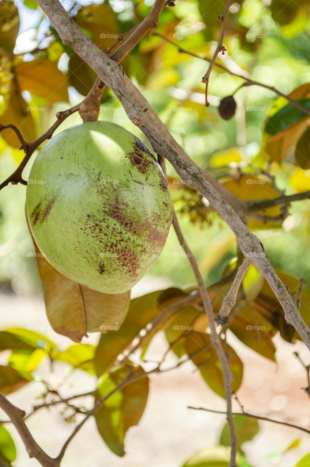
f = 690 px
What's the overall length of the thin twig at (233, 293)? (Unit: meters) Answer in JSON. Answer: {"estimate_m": 0.032}
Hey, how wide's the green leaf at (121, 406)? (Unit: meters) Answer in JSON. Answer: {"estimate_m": 0.033}
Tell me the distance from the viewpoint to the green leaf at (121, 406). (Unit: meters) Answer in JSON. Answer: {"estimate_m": 0.467}
